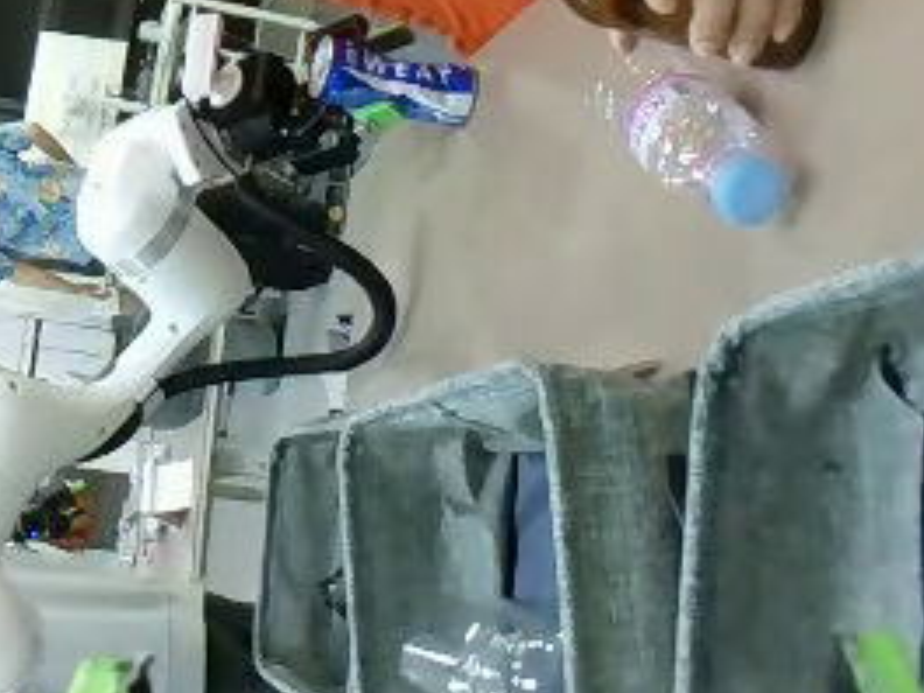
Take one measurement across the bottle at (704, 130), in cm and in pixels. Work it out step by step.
Real size ≈ 5.3 cm
Edges: (658, 178), (734, 101)
Apparent size = √((734 − 658)² + (178 − 101)²) = 108 px
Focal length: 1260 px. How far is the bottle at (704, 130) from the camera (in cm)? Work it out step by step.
Distance from the camera = focal length × real size / apparent size = 1260 × 5.3 / 108 = 61.8 cm
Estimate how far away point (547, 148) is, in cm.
86.7
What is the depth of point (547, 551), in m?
0.747
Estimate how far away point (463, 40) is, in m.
1.065
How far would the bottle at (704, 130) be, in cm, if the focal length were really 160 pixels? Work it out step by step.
Distance from the camera = focal length × real size / apparent size = 160 × 5.3 / 108 = 7.9 cm
